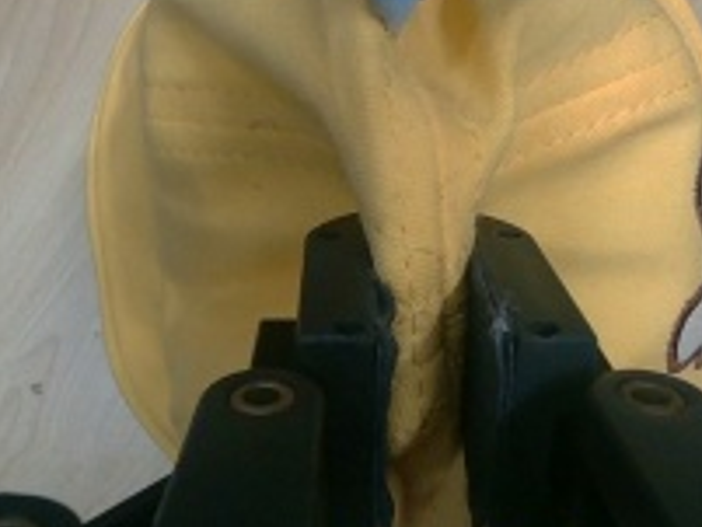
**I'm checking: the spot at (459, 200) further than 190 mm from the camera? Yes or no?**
no

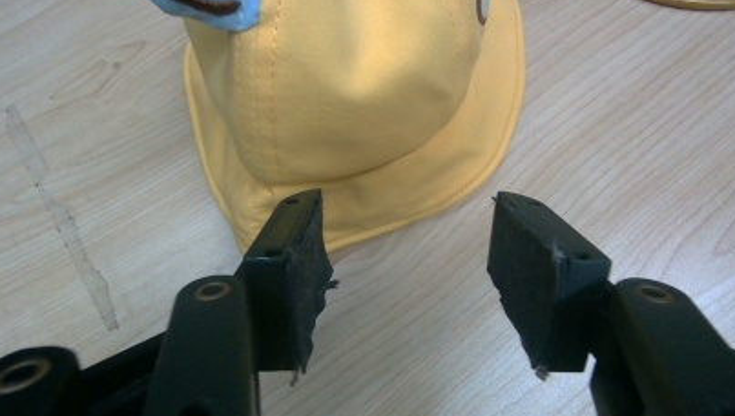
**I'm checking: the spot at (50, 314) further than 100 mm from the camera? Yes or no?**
yes

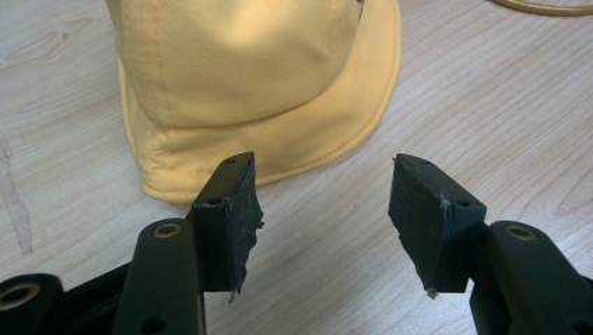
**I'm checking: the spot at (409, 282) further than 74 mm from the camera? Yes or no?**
yes

